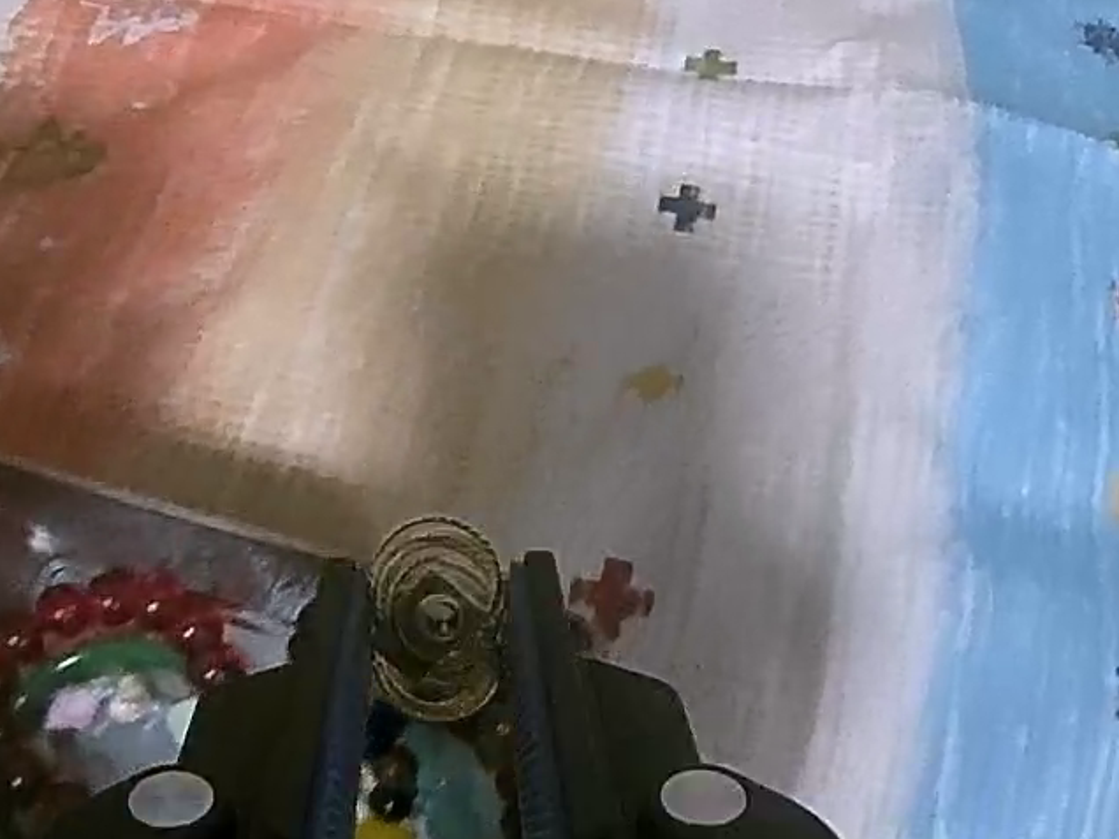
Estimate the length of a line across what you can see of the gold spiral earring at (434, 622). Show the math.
Physical size ≈ 2.3 cm
Endpoints: (430, 722), (440, 517)
Apparent size = √((440 - 430)² + (722 - 517)²) = 205 px
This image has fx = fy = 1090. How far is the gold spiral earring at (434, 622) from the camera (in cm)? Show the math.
Distance = focal length × physical size / apparent size = 1090 × 2.3 / 205 = 12.2 cm
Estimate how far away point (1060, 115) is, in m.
0.304
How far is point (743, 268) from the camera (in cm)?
28.5
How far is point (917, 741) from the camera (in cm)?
21.7
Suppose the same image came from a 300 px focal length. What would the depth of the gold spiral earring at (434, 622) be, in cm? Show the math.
Distance = focal length × physical size / apparent size = 300 × 2.3 / 205 = 3.4 cm
